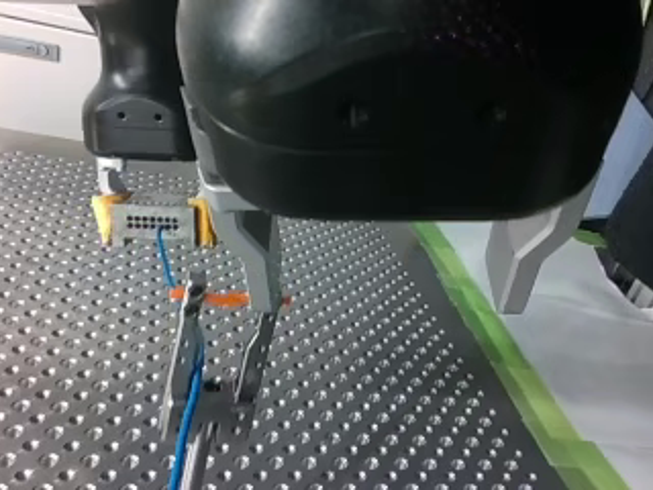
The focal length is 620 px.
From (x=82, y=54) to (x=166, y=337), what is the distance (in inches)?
29.36

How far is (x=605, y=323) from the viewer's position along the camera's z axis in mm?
652

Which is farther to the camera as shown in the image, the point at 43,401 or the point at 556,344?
the point at 556,344

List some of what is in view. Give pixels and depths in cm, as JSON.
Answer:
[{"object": "thin post", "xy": [180, 358], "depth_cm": 20.3}]

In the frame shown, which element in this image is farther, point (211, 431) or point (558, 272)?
point (558, 272)

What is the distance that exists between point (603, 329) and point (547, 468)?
274mm

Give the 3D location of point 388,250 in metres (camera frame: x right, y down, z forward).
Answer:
(0.067, 0.006, 0.665)

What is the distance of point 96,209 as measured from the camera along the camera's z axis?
0.348 meters

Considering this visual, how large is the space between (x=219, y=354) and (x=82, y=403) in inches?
3.87

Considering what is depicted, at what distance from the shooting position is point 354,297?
553mm

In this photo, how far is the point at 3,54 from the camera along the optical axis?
99.3 centimetres

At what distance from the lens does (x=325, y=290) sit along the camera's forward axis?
548 mm

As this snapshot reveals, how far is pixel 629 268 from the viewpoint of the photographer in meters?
0.836

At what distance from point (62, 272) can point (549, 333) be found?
0.436 metres

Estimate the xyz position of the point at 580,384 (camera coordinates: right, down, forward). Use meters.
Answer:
(0.216, 0.119, 0.521)

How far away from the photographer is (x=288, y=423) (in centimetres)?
38.8

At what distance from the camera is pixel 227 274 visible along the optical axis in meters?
0.534

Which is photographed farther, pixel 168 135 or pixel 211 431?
pixel 168 135
